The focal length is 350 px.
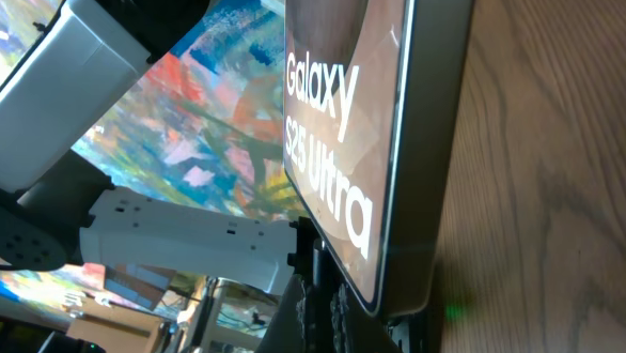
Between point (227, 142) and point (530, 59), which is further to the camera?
point (227, 142)

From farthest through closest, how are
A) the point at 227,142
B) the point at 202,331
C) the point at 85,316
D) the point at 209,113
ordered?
the point at 85,316 > the point at 202,331 > the point at 227,142 > the point at 209,113

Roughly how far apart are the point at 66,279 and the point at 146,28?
10.812 ft

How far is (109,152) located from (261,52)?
2.519ft

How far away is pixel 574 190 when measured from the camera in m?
0.295

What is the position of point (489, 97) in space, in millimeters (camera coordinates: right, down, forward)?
(224, -100, 436)

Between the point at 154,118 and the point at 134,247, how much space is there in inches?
34.40

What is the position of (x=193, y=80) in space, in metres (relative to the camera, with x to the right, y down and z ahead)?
(-0.327, -0.262, 0.942)

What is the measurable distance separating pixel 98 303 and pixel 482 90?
3.641m

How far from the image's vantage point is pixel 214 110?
101.6 centimetres

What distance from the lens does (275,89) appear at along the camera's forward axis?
921 millimetres

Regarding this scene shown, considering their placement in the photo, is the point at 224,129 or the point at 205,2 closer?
the point at 205,2

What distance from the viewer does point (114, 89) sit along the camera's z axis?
22.7cm

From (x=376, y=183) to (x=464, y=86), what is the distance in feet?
1.665

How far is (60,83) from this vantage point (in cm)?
22.0

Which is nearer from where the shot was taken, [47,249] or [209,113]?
[47,249]

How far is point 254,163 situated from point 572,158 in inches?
38.17

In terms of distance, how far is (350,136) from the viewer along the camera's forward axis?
6.2 centimetres

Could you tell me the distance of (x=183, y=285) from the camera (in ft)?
6.620

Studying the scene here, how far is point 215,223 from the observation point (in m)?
0.342

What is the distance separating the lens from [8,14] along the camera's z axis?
852 mm

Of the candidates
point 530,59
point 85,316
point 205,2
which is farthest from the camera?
point 85,316

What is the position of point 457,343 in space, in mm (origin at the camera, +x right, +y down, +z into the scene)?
(142, 164, 341)
